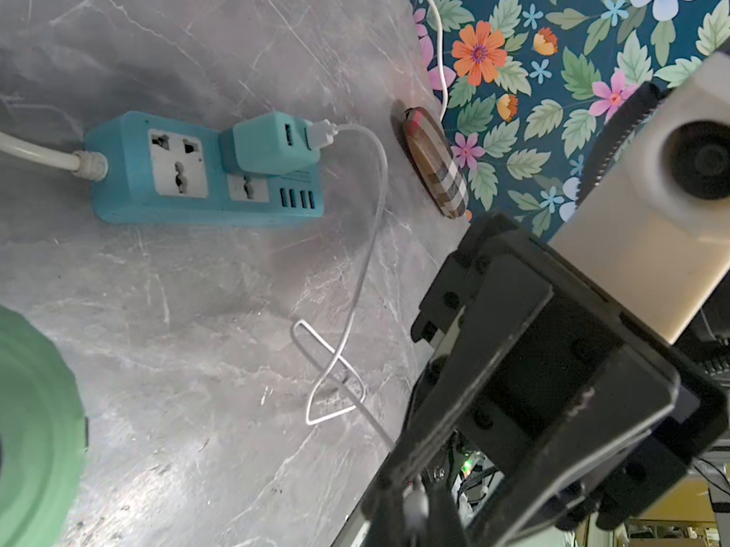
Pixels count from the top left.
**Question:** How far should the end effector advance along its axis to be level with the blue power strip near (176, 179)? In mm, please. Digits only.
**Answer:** 194

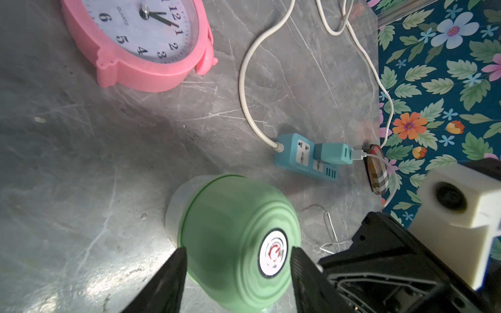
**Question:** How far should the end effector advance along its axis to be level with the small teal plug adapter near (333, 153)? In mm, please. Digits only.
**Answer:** 184

